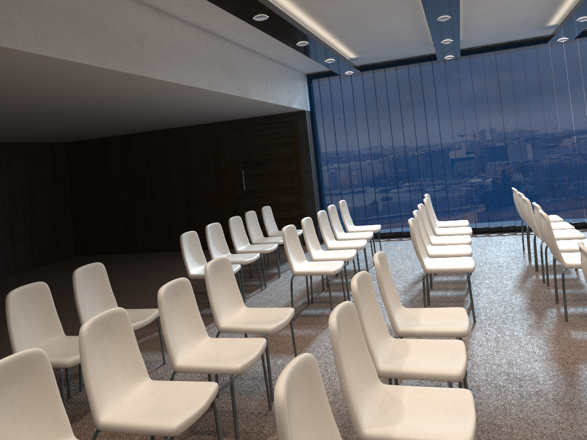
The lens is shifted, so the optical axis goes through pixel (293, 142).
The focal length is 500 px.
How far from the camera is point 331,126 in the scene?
929cm

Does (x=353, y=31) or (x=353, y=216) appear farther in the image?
(x=353, y=216)

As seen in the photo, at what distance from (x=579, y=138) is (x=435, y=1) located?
4.74m

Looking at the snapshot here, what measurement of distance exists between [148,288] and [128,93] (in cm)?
308

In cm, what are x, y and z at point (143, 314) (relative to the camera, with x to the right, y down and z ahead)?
(-121, 138, 405)

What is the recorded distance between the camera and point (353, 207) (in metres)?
9.13

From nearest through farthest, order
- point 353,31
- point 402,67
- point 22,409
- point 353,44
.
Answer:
point 22,409, point 353,31, point 353,44, point 402,67

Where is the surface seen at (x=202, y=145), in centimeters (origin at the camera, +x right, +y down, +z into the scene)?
(-179, 7, 985)

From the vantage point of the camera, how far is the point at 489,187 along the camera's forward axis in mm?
8408

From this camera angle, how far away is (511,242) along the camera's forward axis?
7611mm

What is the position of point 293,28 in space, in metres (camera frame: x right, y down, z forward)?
(0.00, -1.17, 5.17)

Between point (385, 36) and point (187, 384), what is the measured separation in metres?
5.48

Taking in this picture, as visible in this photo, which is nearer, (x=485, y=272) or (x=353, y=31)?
(x=485, y=272)

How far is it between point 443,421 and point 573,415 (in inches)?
50.1

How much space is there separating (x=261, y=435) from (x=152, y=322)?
2.79 metres

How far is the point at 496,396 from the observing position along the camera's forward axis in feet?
10.1

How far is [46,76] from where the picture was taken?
13.5 feet

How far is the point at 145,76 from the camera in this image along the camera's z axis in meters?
4.53

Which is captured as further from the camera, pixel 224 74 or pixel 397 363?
pixel 224 74

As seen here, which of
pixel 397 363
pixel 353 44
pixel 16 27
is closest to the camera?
pixel 397 363

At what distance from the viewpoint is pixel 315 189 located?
9.25 metres

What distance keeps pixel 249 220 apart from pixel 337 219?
1.28 meters

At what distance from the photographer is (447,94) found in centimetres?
865
